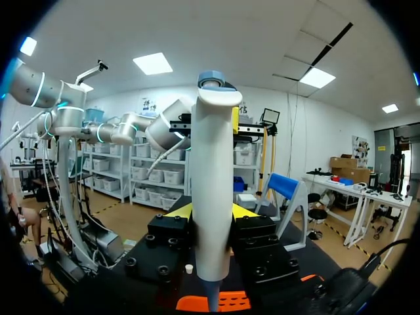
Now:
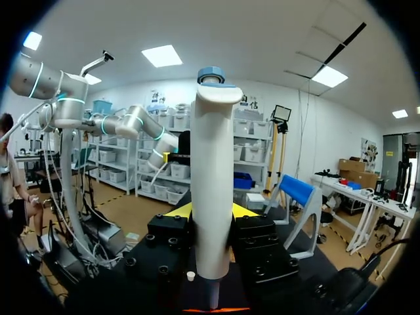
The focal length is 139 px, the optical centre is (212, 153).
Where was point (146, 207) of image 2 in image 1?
[141, 214]
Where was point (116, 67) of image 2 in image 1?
[108, 75]
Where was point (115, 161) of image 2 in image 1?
[109, 169]
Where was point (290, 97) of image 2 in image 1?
[278, 100]
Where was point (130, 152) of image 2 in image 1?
[124, 160]
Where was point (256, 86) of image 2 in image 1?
[245, 91]
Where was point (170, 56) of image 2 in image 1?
[160, 64]
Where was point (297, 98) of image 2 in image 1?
[286, 101]
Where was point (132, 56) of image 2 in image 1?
[124, 65]
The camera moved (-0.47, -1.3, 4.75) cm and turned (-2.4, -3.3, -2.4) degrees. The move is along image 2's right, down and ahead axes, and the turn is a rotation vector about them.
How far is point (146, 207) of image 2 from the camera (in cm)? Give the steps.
Match in image 1: (141, 214)
Lens distortion: too large to triangulate
Depth ~ 205.8 cm
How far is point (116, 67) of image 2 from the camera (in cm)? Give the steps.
Match in image 1: (108, 75)
Lens distortion: too large to triangulate
Depth ~ 201.1 cm
